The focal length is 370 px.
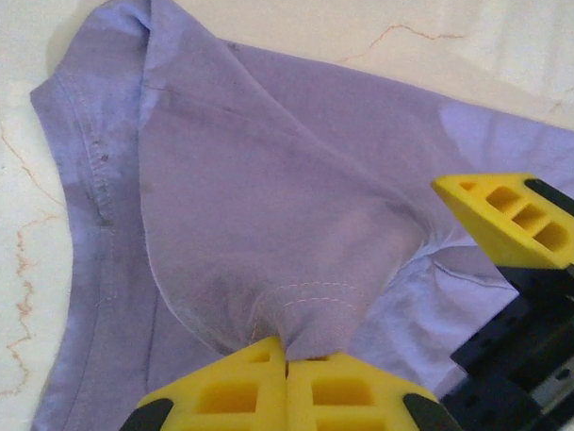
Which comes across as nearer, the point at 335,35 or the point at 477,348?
the point at 477,348

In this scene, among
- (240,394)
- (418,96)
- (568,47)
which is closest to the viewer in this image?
(240,394)

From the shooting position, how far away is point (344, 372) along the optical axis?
7.2 centimetres

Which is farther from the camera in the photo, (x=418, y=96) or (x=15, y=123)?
(x=418, y=96)

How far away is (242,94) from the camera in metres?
0.216

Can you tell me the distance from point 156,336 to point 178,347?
0.014m

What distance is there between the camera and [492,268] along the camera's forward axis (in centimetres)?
28.2

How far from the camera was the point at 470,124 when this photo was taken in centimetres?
29.5

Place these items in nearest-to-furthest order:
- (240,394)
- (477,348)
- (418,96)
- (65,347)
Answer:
(240,394) → (477,348) → (65,347) → (418,96)

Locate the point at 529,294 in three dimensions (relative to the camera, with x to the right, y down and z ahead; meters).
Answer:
(0.119, 0.039, 0.181)

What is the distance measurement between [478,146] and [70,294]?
306 mm

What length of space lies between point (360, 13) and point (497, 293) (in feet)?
0.758

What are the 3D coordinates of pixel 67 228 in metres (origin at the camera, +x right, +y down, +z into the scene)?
(-0.119, 0.007, 0.198)

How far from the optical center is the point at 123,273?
0.209 m

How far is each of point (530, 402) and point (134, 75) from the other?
0.232 meters

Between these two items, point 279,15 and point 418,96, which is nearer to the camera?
point 279,15

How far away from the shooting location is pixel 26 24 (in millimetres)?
187

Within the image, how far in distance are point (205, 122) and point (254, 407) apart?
0.172 meters

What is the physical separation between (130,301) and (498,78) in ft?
1.074

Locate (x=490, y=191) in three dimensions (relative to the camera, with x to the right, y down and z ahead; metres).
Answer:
(0.089, -0.010, 0.163)

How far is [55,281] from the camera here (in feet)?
0.644

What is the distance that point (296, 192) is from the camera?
225 millimetres

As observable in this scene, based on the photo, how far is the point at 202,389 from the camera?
0.067 meters
